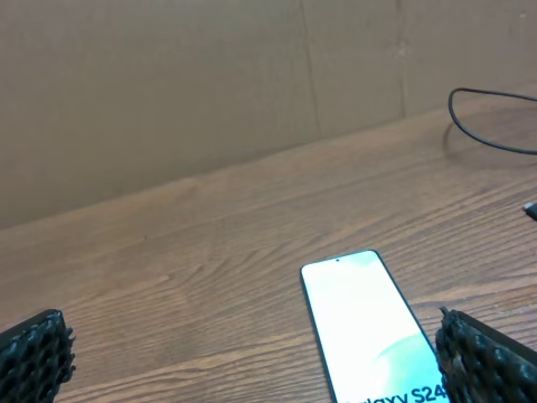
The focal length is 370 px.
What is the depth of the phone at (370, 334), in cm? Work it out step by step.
Physical size ≈ 7.4 cm
Opposite edges: (320, 348), (418, 322)
Apparent size = √((418 − 320)² + (348 − 322)²) = 101 px
Distance = focal length × physical size / apparent size = 370 × 7.4 / 101 = 27.1 cm
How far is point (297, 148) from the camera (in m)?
0.621
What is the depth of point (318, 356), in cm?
27.4
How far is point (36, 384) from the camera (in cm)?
8.5
